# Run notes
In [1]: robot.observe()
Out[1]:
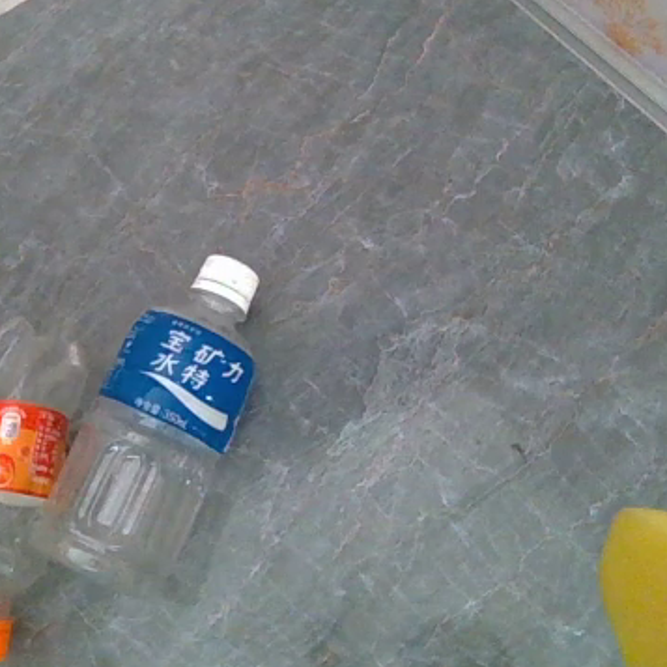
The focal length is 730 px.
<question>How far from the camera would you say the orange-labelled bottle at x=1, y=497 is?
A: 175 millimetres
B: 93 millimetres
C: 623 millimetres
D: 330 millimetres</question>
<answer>D</answer>
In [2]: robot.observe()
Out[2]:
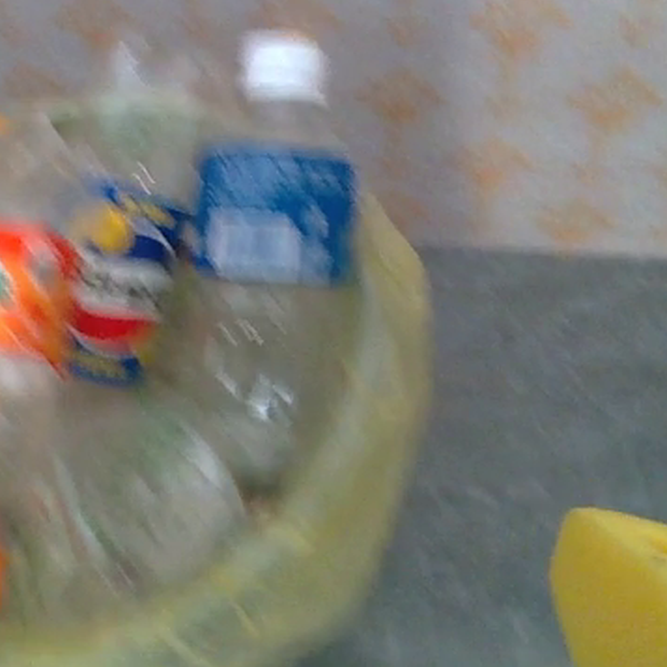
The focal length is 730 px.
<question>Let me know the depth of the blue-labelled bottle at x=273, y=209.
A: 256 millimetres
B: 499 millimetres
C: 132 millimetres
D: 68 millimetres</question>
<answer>A</answer>
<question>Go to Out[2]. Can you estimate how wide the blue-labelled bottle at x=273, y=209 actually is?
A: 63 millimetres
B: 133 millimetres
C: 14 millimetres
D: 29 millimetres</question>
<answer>A</answer>
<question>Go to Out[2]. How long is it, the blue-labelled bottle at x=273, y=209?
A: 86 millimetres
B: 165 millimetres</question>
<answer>B</answer>
